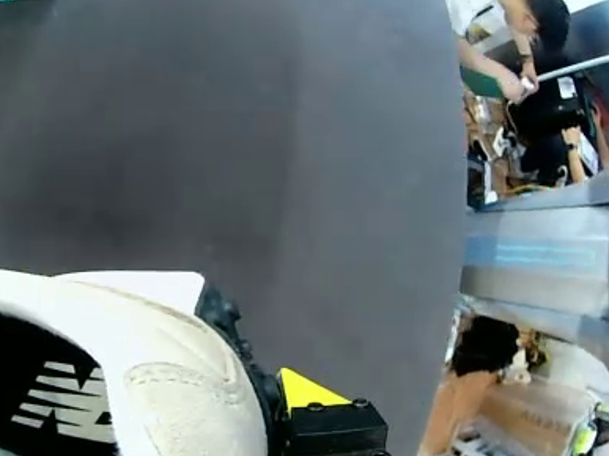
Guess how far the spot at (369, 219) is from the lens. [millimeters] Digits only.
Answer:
423
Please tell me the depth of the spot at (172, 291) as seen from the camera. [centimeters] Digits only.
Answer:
11.5
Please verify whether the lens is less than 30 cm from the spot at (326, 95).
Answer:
no
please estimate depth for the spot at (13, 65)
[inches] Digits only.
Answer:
9.6
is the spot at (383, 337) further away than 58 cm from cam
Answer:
no
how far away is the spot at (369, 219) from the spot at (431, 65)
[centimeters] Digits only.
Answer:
31.0
